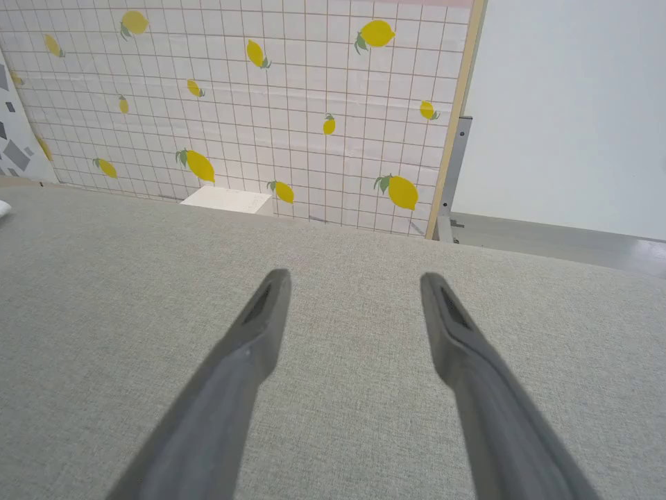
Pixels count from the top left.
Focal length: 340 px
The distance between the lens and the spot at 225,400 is 6.7 cm.
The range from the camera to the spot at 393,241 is 42.3 cm.
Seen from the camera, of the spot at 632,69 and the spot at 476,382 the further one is the spot at 632,69.
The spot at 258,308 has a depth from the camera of 9.3 cm.
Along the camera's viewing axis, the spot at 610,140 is 88.3 cm out.
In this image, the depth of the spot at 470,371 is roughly 7.5 cm.
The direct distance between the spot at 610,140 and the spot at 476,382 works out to 113.0 cm.
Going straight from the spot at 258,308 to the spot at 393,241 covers 34.4 cm.
